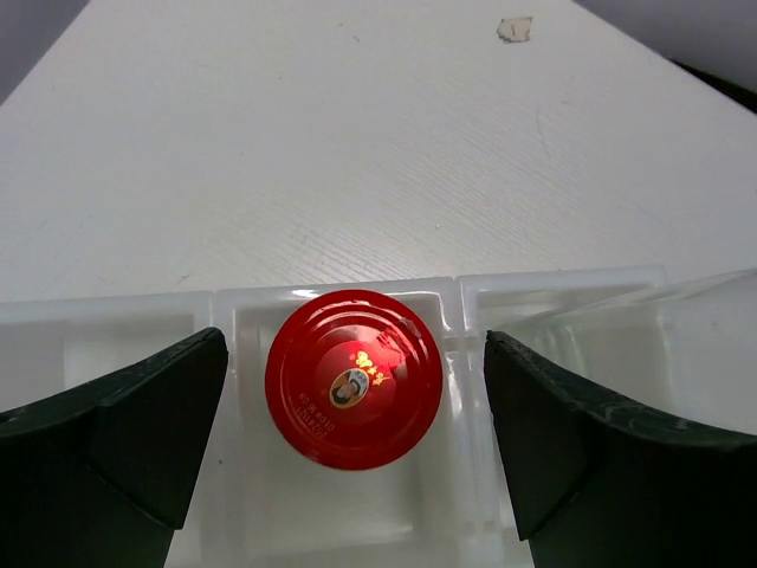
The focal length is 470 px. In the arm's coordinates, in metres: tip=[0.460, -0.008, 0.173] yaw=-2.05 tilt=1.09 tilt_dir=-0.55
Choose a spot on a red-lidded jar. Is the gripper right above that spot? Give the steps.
Red-lidded jar: pixel (353, 397)
Going straight down, the gripper lands at: (346, 345)
Offset right in the picture ≈ 0.003 m
Offset up in the picture ≈ -0.018 m
Picture right, in the arm's axes = (cos(yaw), sin(yaw)) = (cos(-2.05), sin(-2.05)) = (-0.461, -0.887)
Picture up, in the arm's axes = (-sin(yaw), cos(yaw)) = (0.887, -0.461)
Move = offset right × picture right + offset up × picture up = 0.003 × (-0.461, -0.887) + (-0.018) × (0.887, -0.461) = (-0.017, 0.006) m
New position = tip + move = (0.460, -0.008) + (-0.017, 0.006) = (0.443, -0.002) m
Distance to move = √((-0.017)² + 0.006²) = 0.018 m
Lined up (within 0.02 m)? 0.018 < 0.02, so yes
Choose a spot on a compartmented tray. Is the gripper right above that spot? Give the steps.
Compartmented tray: pixel (120, 321)
Going straight down, the gripper lands at: (346, 345)
Offset right in the picture ≈ -0.112 m
Offset up in the picture ≈ 0.017 m
Picture right, in the arm's axes = (cos(yaw), sin(yaw)) = (cos(-2.05), sin(-2.05)) = (-0.461, -0.887)
Picture up, in the arm's axes = (-sin(yaw), cos(yaw)) = (0.887, -0.461)
Move = offset right × picture right + offset up × picture up = -0.112 × (-0.461, -0.887) + 0.017 × (0.887, -0.461) = (0.067, 0.092) m
New position = tip + move = (0.460, -0.008) + (0.067, 0.092) = (0.527, 0.084) m
Distance to move = √(0.067² + 0.092²) = 0.114 m
Lined up (within 0.02 m)? 0.114 ≥ 0.02, so no
